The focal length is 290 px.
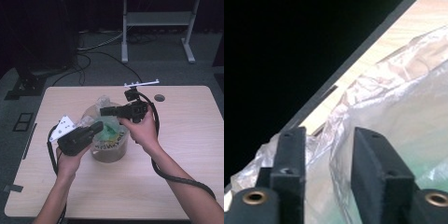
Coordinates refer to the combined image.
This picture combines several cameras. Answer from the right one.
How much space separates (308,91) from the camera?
1092 millimetres

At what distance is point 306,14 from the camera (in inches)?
40.51

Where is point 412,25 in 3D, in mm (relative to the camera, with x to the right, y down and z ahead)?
(118, -136, 487)

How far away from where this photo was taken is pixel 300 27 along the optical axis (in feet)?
3.363

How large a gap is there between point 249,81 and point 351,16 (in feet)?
1.511

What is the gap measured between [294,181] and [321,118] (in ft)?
1.178

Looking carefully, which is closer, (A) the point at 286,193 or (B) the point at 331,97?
(A) the point at 286,193

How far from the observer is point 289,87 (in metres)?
1.049

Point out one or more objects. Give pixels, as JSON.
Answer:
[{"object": "bag", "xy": [432, 109]}]

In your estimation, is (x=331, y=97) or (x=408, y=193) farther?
(x=331, y=97)

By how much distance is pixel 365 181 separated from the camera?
0.092 meters

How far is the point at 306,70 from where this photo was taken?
1.076 meters

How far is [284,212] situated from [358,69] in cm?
41.2

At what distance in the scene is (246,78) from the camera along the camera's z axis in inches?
37.74

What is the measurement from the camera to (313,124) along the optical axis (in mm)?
433

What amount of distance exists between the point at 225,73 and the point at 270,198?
92.5cm

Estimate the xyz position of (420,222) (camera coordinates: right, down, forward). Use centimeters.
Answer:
(1.9, 2.5, 6.7)
